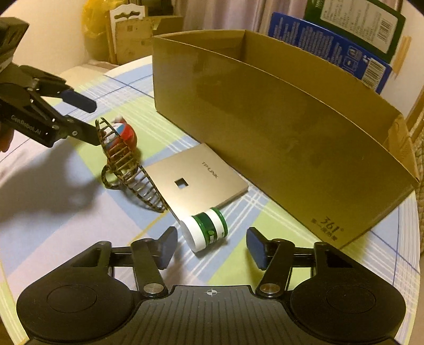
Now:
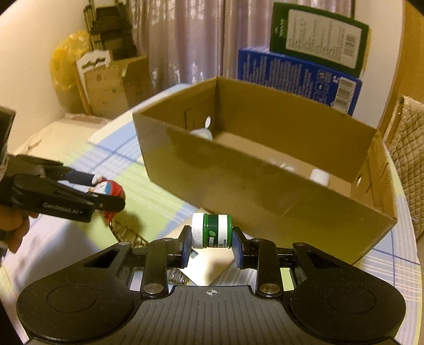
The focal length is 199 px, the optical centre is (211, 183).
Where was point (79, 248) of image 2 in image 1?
[65, 161]
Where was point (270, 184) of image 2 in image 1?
[280, 106]
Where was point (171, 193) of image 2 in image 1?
[174, 124]
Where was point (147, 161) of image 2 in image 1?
[156, 89]
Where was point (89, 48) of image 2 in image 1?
[125, 1]
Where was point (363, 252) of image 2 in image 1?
[374, 220]
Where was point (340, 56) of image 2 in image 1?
[373, 37]
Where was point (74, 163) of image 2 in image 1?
[85, 91]
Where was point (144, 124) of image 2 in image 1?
[161, 45]
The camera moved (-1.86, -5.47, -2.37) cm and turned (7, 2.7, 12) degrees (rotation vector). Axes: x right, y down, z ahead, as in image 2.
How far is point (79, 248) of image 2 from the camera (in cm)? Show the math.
Same point in image 1: (65, 161)
Lens distortion: too large to triangulate
Estimated depth: about 23.4 cm
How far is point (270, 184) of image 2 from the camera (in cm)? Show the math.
Same point in image 1: (280, 106)
Lens distortion: too large to triangulate
Estimated depth: about 18.0 cm
